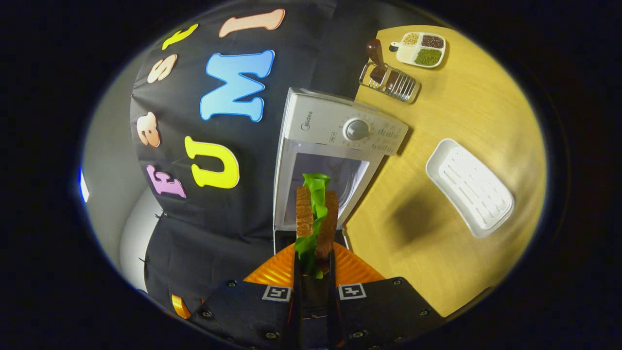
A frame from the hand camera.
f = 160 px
- Give the depth of the sandwich @ x=316, y=218 relative to the camera. Tell me briefly.
- Around 12.6cm.
- how far apart the sandwich @ x=316, y=218 and the microwave @ x=335, y=131
Tell me briefly.
- Approximately 17.1cm.
- The dial @ x=357, y=130 — depth? Tell me briefly.
- Estimated at 23.8cm.
